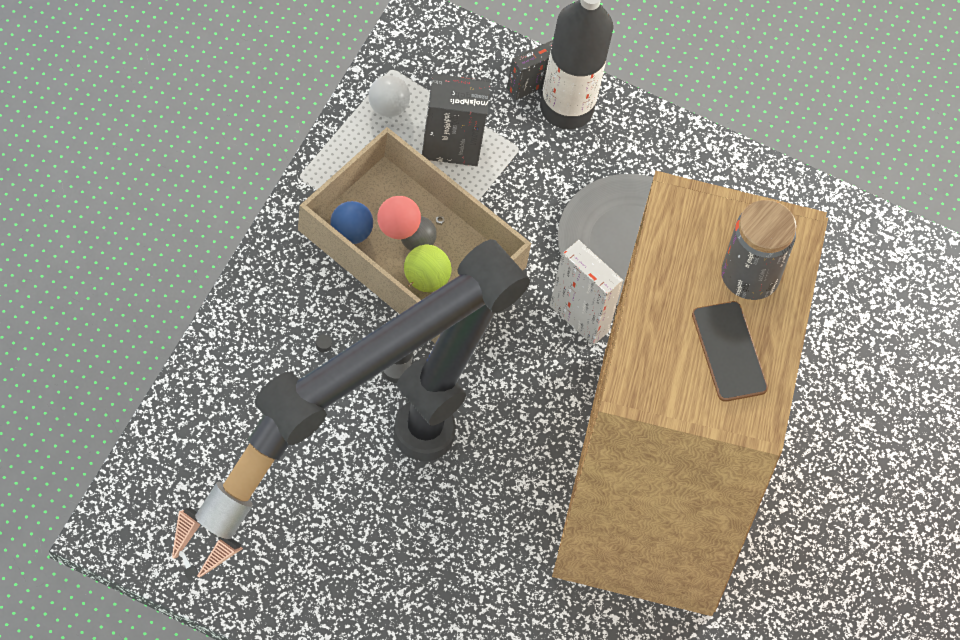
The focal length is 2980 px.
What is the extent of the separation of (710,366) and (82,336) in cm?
188.5

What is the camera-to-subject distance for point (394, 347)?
4158 millimetres

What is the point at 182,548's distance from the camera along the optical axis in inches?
167.01

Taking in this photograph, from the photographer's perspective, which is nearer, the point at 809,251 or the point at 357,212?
the point at 809,251

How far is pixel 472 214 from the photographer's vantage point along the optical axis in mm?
4641

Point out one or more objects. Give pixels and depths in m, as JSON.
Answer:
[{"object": "box", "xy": [455, 119], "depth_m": 4.614}, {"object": "jar", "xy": [759, 250], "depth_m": 3.918}]

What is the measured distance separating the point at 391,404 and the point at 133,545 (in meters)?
0.450

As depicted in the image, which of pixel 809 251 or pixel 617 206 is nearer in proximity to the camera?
pixel 809 251

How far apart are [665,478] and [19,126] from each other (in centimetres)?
212.1

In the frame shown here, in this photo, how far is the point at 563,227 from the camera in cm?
467.4

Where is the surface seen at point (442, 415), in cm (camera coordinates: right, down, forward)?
(-5.5, 14.0, 436.0)

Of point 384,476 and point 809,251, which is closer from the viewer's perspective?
point 809,251

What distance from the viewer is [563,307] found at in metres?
4.587

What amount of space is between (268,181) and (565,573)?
158.8 cm

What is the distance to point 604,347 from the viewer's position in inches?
180.90

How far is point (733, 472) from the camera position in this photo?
3991 millimetres

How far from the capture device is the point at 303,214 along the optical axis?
180.69 inches

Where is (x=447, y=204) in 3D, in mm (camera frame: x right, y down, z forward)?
(-51, -181, 4677)
